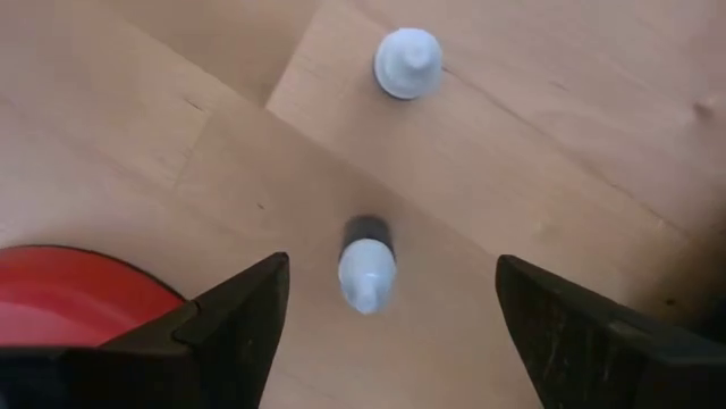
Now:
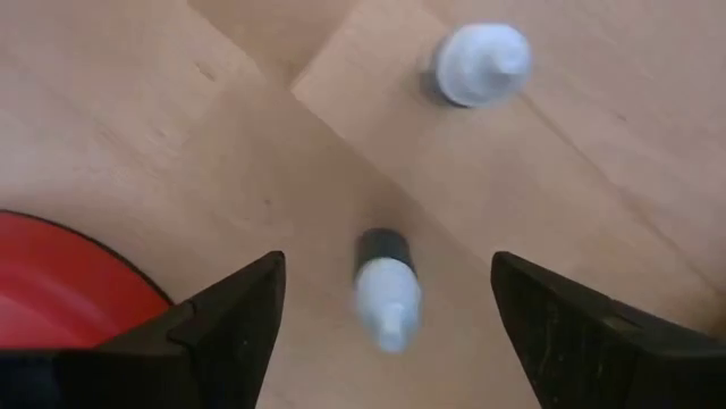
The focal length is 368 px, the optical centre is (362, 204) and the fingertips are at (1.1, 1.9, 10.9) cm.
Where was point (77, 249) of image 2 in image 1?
[103, 268]
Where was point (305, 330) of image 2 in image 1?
[310, 316]
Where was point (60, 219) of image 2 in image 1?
[87, 246]
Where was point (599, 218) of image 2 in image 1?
[557, 179]
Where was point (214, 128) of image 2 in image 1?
[207, 150]
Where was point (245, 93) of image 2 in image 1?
[229, 116]
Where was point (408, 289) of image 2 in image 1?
[384, 261]
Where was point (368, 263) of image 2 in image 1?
[349, 245]
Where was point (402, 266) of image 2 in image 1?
[378, 244]
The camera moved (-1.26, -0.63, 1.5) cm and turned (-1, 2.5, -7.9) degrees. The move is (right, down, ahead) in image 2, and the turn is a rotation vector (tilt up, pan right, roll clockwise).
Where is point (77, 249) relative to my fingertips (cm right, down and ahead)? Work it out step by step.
Same point in image 1: (103, 268)
Lens distortion: small
With the camera's turn undone = (103, 268) rotated by (1, -2.5, 7.9) degrees = (73, 225)
Parallax in y = 225 - 249 = -24 px
Pixels from centre = 225 - 204 = 21 px
Depth = (focal length * move down - pixels from centre * move ahead) / parallax = (368 * (-0.63) - 21 * 1.5) / (-24) = (-231.84 - 31.5) / (-24) = -263.34 / (-24) = 11.0 cm
Right of the camera = (x - centre x) * depth / focal length = (77 - 362) * 11.0 / 368 = -8.5 cm
Down from the camera = (y - centre y) * depth / focal length = (249 - 204) * 11.0 / 368 = 1.3 cm
From the fingertips = (right, down, depth) - fingertips = (-8.5, 1.3, 11.0) - (1.1, 1.9, 10.9) = (-9.6, -0.6, 0.1) cm
Would the fingertips close on that exact spot? no
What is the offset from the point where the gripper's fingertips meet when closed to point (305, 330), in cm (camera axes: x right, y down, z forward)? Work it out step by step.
Same point in image 1: (310, 316)
Lens distortion: small
With the camera's turn undone = (310, 316) rotated by (1, -2.5, 7.9) degrees = (279, 301)
Parallax in y = 301 - 330 = -29 px
Pixels from centre = 301 - 204 = 97 px
Depth = (focal length * move down - pixels from centre * move ahead) / parallax = (368 * (-0.63) - 97 * 1.5) / (-29) = (-231.84 - 145.5) / (-29) = -377.34 / (-29) = 13.0 cm
Right of the camera = (x - centre x) * depth / focal length = (305 - 362) * 13.0 / 368 = -2.0 cm
Down from the camera = (y - centre y) * depth / focal length = (330 - 204) * 13.0 / 368 = 4.5 cm
From the fingertips = (right, down, depth) - fingertips = (-2.0, 4.5, 13.0) - (1.1, 1.9, 10.9) = (-3.1, 2.6, 2.1) cm
Would the fingertips close on that exact spot? no
